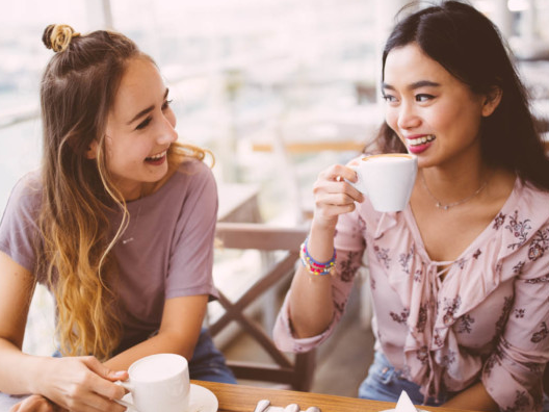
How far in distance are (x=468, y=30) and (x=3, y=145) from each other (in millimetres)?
1917

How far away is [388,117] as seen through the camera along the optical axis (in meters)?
1.29

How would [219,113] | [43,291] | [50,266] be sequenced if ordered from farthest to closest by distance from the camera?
1. [219,113]
2. [43,291]
3. [50,266]

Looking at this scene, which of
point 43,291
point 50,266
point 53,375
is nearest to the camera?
point 53,375

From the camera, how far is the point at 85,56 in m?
1.30

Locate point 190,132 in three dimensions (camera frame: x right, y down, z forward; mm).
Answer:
(-609, -533, 4331)

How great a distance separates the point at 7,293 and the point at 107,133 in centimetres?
42

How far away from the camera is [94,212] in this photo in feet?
4.51

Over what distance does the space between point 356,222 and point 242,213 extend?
1232mm

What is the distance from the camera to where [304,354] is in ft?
5.74

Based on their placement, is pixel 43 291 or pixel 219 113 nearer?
pixel 43 291

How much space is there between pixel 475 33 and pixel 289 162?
204 cm

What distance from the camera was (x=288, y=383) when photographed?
1.81m

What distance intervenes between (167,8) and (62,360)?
12.8 ft

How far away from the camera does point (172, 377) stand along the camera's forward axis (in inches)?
35.7

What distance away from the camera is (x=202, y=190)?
1479 millimetres

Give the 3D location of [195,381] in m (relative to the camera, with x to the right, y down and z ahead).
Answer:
(-0.15, 0.33, 1.11)

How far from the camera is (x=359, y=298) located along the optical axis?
136 inches

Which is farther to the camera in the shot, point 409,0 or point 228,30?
point 228,30

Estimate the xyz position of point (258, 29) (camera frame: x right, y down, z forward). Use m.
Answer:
(-0.16, -1.77, 5.99)

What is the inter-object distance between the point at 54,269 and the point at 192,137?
2.96 m

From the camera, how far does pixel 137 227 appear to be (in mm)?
1440

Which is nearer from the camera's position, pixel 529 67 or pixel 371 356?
pixel 371 356
